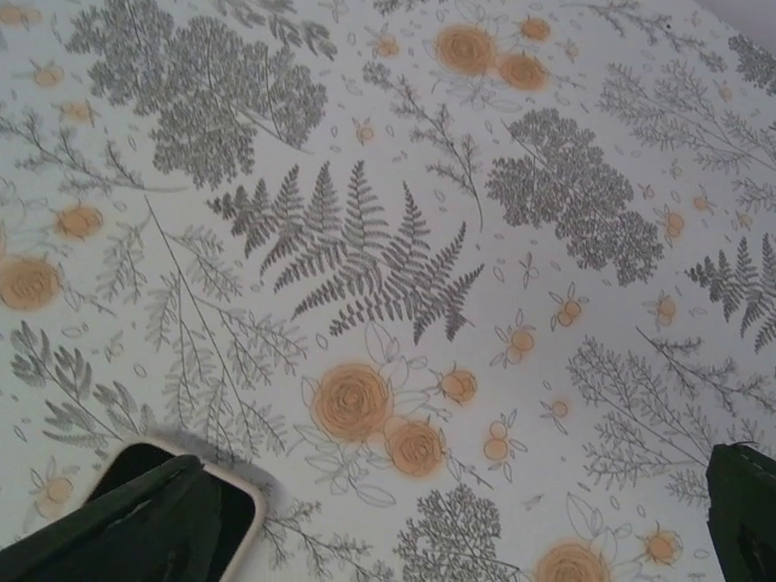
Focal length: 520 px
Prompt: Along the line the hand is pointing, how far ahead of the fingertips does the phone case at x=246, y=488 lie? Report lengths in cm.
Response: 10.9 cm

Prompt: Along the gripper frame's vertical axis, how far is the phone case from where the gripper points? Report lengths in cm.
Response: down 11.6 cm

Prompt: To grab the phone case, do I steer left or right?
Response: left

